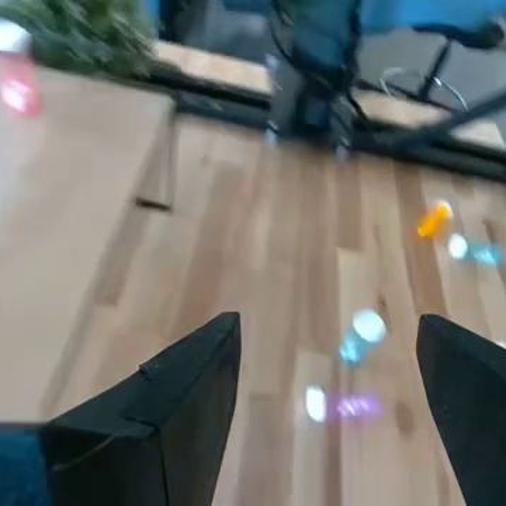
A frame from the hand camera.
1. As the image shows it, is the pink bottle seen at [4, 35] left or right of the white cap seen at [370, 329]?
Left.
2. To be placed on the white cap seen at [370, 329], does the pink bottle have to go down or up in the frame?
Down.
